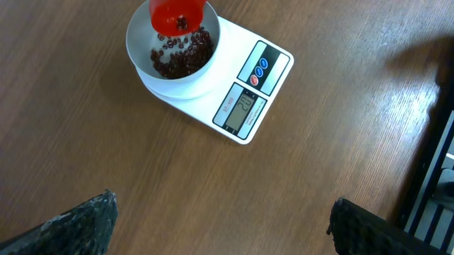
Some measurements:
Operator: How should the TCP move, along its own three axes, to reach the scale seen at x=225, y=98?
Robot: You'd move 0.2 cm left, 3.6 cm down and 24.8 cm forward.
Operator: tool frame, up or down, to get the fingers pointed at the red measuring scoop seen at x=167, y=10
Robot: Move up.
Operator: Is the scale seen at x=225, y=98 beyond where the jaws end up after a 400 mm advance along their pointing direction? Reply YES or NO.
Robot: NO.
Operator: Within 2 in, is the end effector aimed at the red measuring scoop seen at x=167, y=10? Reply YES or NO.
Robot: NO.
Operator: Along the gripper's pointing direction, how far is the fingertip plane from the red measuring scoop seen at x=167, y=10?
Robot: It's 20.1 cm.
